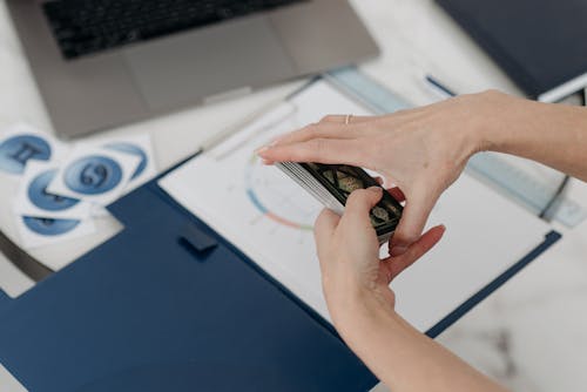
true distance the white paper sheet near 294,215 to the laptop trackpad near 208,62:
18.2 centimeters
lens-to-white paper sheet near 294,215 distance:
110.8 centimeters
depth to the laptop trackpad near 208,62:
121.1 centimeters
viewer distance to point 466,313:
107.8 centimeters
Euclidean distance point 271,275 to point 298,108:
18.1 centimeters
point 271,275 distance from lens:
106.8 centimeters
